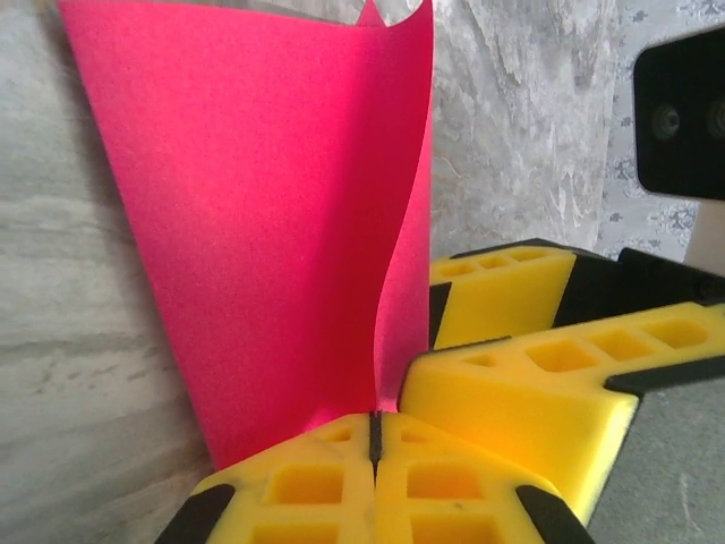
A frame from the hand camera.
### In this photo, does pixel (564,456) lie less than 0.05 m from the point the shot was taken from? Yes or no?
no

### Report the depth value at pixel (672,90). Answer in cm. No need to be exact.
12

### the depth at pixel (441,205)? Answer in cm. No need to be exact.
16

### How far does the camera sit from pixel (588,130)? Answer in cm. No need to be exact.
39

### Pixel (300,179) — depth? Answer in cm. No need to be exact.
9

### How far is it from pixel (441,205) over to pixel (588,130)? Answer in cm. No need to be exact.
30

